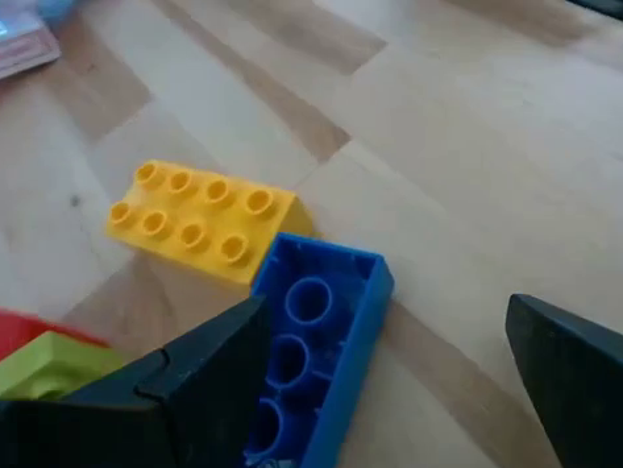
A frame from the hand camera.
Which object has less sideways clearance from the picture's right border, the yellow brick near (206, 218) or the blue brick near (323, 281)?
the blue brick
If the yellow brick near (206, 218) is dragged toward the blue brick near (323, 281), which side of the yellow brick near (206, 218) trails, right or left?
left
After exchanging the two side halves of this picture, would the right half contain the lime-green brick near (57, 363)?
yes
Which way should the camera pan to push the lime-green brick near (57, 363) out of the frame as quickly as possible: right or left?
right
